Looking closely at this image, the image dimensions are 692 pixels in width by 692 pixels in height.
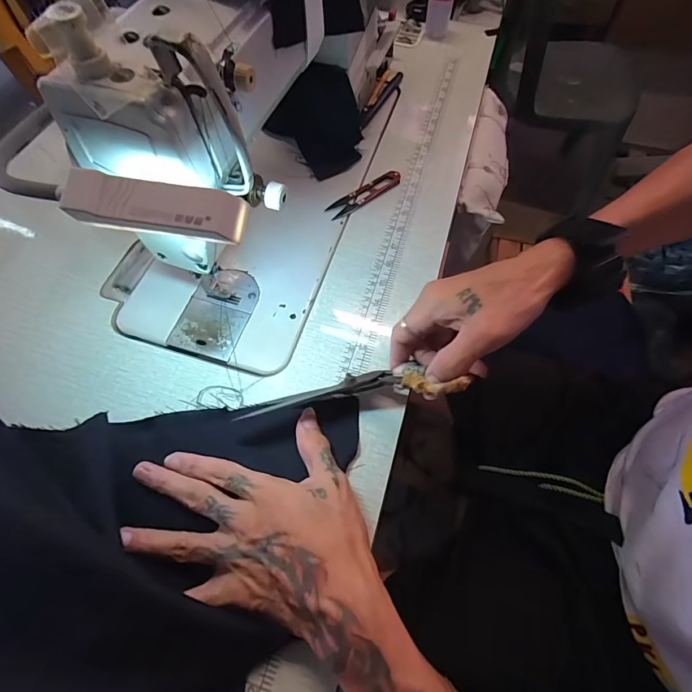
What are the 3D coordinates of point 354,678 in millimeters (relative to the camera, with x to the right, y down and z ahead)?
(5, 191, 243)

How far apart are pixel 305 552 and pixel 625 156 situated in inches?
76.09

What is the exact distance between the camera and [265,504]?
288 millimetres

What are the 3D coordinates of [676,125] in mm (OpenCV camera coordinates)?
(1274, -854, 1453)

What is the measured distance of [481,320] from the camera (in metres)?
0.270

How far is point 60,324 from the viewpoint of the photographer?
0.393 metres

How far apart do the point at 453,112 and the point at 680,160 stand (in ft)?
1.494

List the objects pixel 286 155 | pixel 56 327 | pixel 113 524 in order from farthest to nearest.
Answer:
pixel 286 155 → pixel 56 327 → pixel 113 524

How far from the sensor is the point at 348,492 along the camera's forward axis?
297mm

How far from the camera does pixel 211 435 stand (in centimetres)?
33.7

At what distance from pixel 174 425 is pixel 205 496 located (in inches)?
2.69

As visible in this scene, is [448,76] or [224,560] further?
[448,76]

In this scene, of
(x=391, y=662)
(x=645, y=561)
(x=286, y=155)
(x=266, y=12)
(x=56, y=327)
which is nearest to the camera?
(x=391, y=662)

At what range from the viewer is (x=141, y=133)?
0.210m

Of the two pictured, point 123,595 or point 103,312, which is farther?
point 103,312

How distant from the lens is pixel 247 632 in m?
0.263

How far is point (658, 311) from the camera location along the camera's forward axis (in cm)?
98.7

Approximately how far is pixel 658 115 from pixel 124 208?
1985 millimetres

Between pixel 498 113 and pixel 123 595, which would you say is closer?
pixel 123 595

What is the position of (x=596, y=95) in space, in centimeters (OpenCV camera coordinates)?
(76.3, -76.3, 114.7)

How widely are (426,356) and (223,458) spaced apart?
186 millimetres

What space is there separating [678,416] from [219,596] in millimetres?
437

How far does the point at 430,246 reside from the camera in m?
0.434
